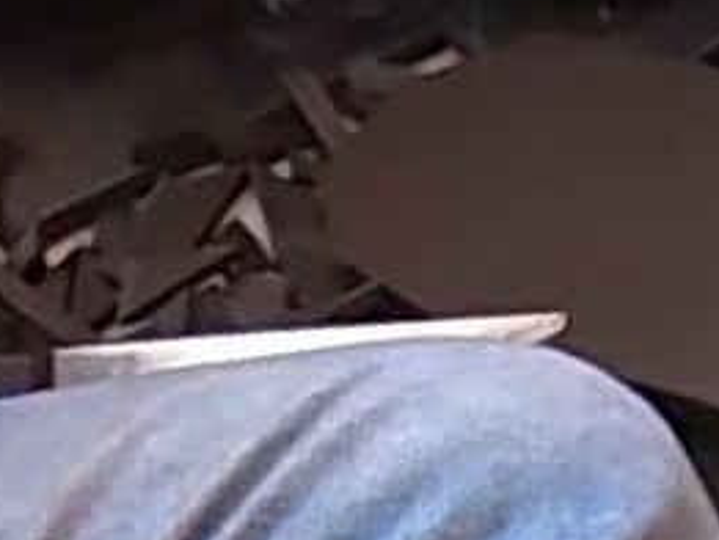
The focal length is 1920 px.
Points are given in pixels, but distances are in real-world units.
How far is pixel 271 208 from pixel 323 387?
0.189 m

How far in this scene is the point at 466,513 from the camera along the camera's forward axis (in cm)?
38.2

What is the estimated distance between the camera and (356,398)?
400mm

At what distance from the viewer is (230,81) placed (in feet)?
1.981

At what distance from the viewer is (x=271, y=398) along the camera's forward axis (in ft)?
1.334

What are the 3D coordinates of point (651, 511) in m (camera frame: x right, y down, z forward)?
(0.058, 0.048, 0.389)

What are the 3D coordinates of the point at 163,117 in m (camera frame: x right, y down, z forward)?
(-0.061, -0.047, 0.591)

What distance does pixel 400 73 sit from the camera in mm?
602

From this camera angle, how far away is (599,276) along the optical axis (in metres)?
0.509

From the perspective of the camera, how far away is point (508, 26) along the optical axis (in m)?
0.595

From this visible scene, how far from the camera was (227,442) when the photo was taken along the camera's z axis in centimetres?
39.8

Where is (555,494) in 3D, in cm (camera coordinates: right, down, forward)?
(3.8, 4.4, 38.6)

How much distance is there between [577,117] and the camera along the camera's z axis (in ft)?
1.813
